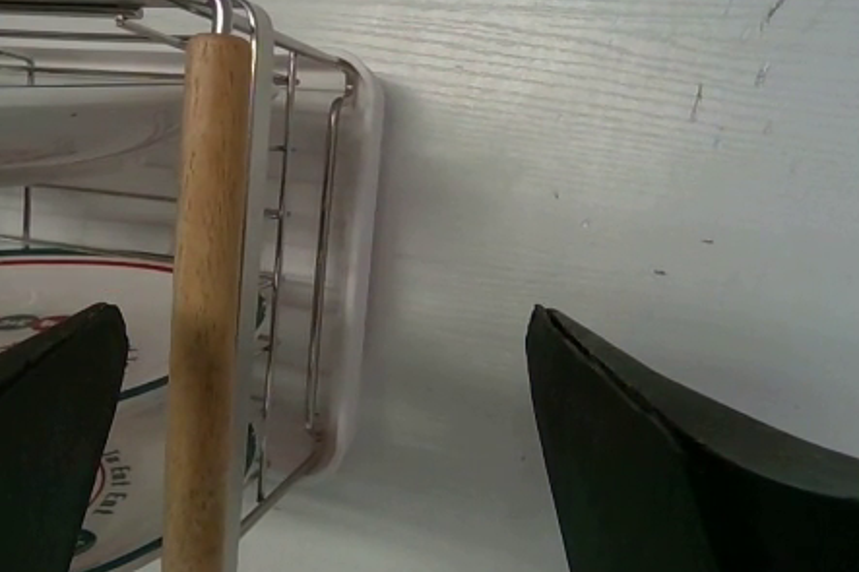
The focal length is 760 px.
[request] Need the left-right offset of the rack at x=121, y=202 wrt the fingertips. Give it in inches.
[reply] left by 4
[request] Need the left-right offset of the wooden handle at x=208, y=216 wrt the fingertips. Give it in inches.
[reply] left by 1
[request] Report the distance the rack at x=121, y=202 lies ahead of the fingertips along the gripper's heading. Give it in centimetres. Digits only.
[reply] 16
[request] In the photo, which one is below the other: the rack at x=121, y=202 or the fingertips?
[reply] the fingertips
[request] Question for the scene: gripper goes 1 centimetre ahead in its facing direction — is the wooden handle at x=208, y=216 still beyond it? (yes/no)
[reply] yes
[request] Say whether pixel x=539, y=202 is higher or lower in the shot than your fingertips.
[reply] higher
